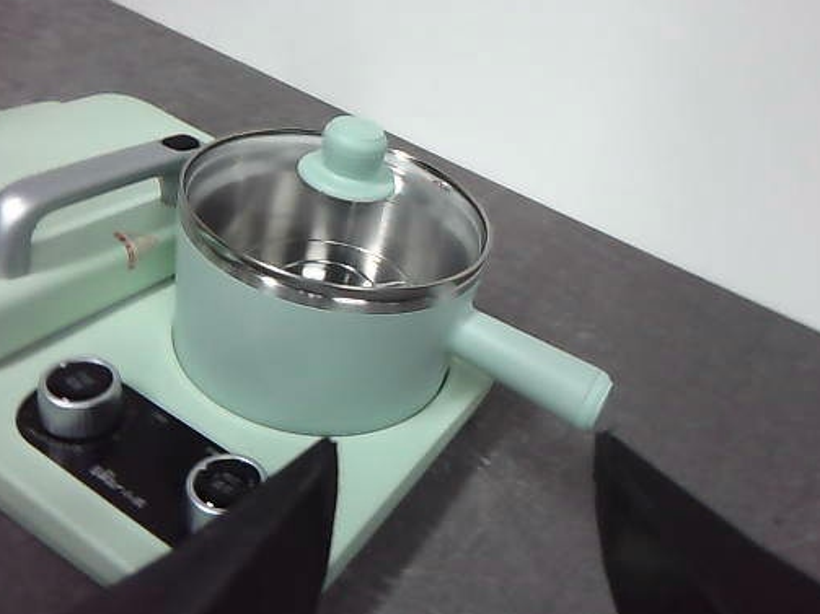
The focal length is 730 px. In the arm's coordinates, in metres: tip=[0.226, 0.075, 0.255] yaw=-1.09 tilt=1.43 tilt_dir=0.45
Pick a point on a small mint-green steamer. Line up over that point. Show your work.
Small mint-green steamer: pixel (313, 337)
Spot straight below the gripper: below the image
Offset right in the image ≈ -0.043 m
Offset up in the image ≈ 0.181 m
Image right, in the arm's axes = (cos(yaw), sin(yaw)) = (cos(-1.09), sin(-1.09)) = (0.462, -0.887)
Image up, in the arm's axes = (-sin(yaw), cos(yaw)) = (0.887, 0.462)
Move = offset right × image right + offset up × image up = -0.043 × (0.462, -0.887) + 0.181 × (0.887, 0.462) = (0.141, 0.122) m
Target = tip + move = (0.226, 0.075) + (0.141, 0.122) = (0.367, 0.197) m
Distance to move = √(0.141² + 0.122²) = 0.186 m
Lined up before moving (within 0.02 m)? 0.186 ≥ 0.02, so no
